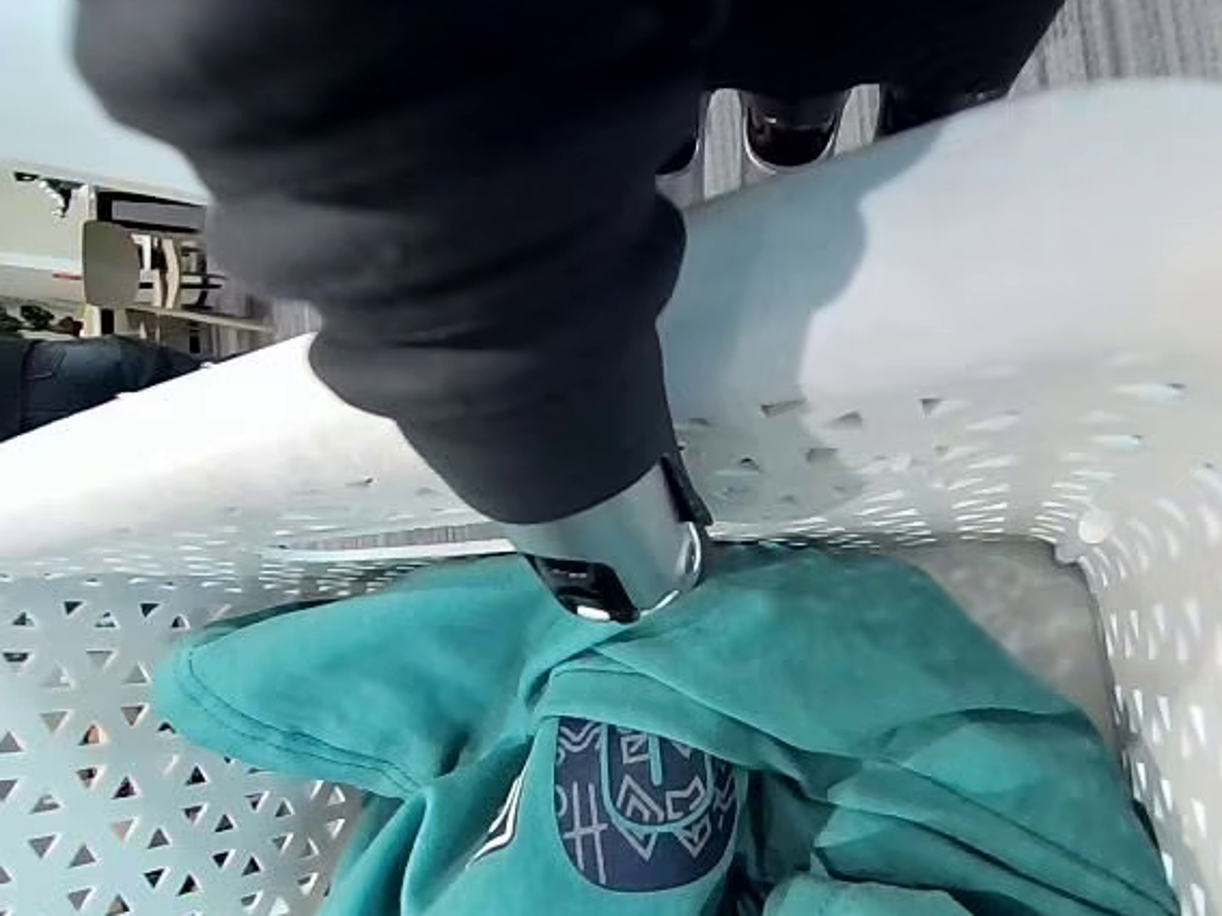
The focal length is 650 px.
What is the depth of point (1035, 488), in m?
0.13
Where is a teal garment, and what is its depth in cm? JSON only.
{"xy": [893, 783], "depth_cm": 14.9}
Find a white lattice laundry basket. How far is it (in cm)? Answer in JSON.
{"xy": [1074, 320], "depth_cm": 6.3}
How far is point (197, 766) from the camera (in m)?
0.21
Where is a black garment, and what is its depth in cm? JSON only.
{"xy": [427, 115], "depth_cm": 4.0}
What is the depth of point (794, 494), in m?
0.12
